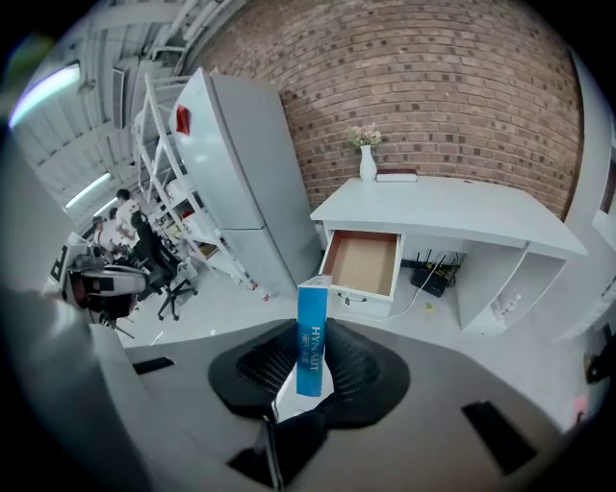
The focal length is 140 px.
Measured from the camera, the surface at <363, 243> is 72.5 centimetres away.
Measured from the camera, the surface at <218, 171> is 65.2 centimetres away.
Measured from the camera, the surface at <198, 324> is 118.8 centimetres away.
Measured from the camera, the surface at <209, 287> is 161.6 centimetres away.
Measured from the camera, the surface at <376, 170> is 82.8 centimetres away.
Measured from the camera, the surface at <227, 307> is 130.2 centimetres away.
